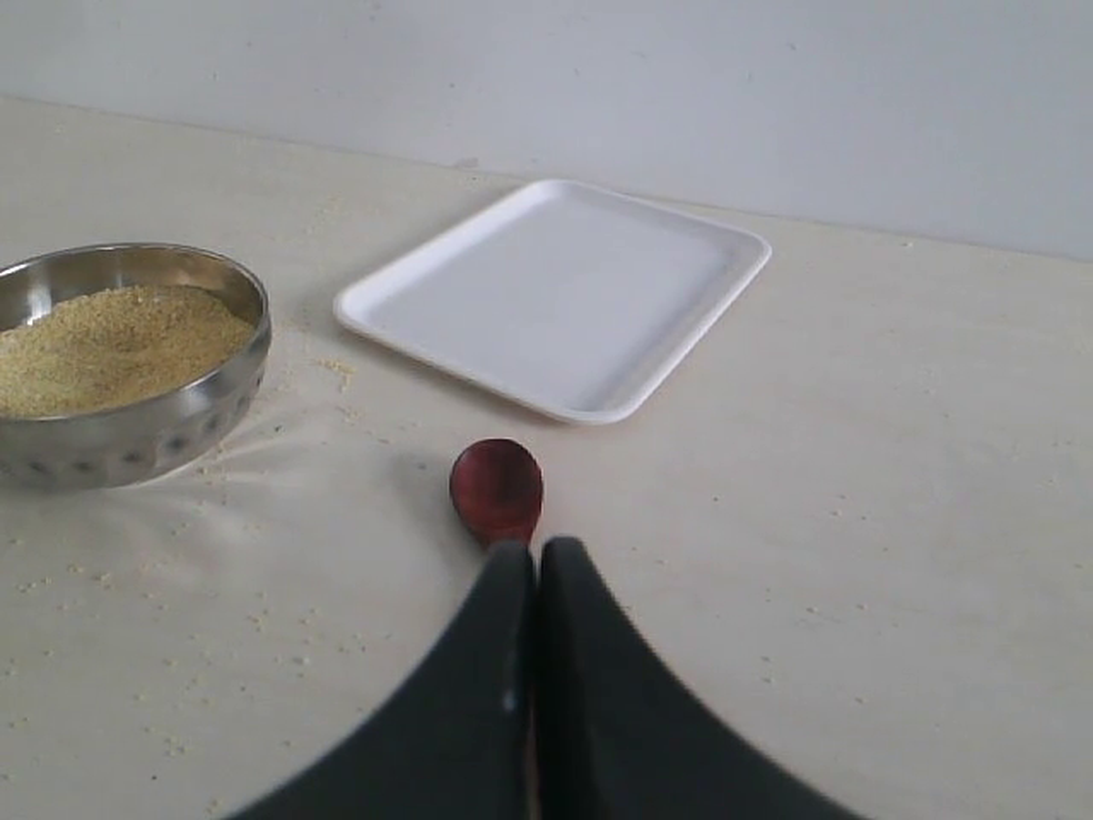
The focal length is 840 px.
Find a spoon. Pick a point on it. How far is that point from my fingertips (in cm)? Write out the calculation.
Where the fingertips would meet: at (539, 598), depth ≈ 12.0 cm
Spoon: at (496, 482), depth ≈ 37.6 cm
Forward = object depth - fingertip depth = 37.6 - 12.0 = 25.6 cm
Right of the fingertips ≈ -2.1 cm
Down from the fingertips ≈ 1.6 cm
Total distance = √(forward² + right² + down²) = √(25.6² + (-2.1)² + 1.6²) = 25.7 cm
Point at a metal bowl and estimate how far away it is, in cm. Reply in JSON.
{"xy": [134, 443], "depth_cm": 32.9}
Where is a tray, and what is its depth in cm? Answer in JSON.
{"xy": [564, 299], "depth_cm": 53.2}
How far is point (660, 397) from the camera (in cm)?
45.7
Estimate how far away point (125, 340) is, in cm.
40.2
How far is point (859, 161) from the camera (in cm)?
62.0
